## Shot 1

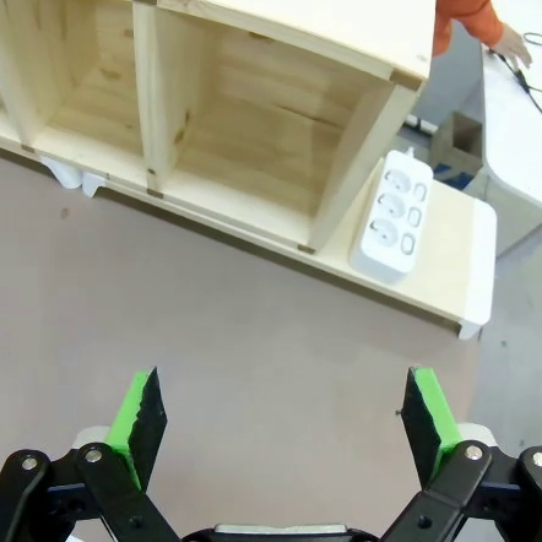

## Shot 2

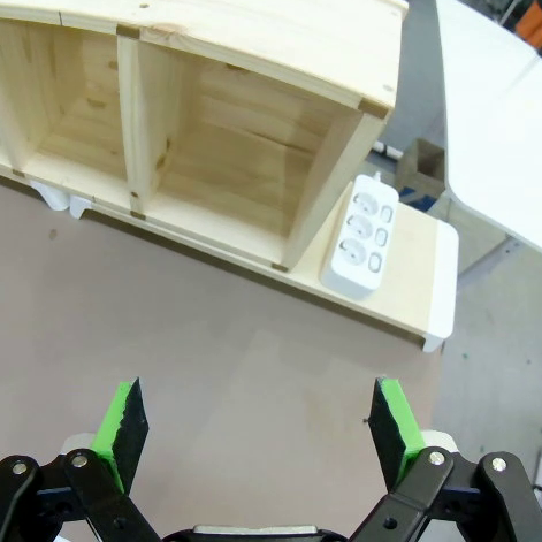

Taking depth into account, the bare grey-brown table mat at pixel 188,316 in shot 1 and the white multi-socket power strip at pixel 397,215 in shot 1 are 28.1cm apart.
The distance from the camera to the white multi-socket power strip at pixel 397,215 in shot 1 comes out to 52.9cm.
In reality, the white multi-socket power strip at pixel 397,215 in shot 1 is 7.4cm wide.
